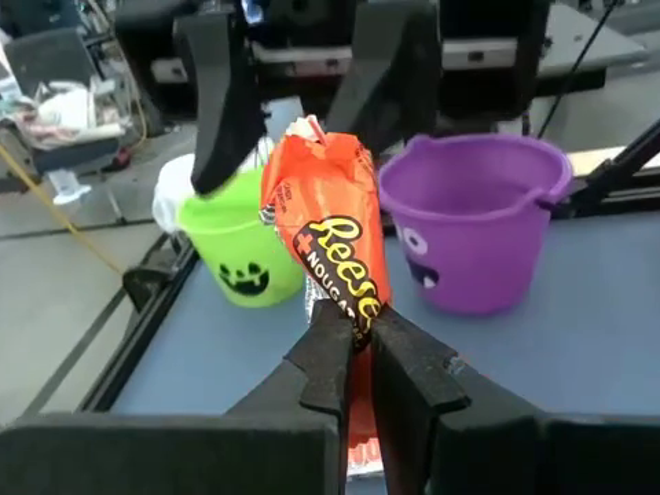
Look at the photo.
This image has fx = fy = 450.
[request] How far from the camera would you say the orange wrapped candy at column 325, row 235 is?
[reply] About 10.1 centimetres
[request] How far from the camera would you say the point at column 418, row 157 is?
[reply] About 44.9 centimetres
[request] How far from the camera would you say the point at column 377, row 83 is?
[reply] About 16.0 centimetres
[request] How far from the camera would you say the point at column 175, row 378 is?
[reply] About 43.8 centimetres
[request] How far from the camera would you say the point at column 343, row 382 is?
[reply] About 6.8 centimetres
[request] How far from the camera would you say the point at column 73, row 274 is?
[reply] About 243.1 centimetres
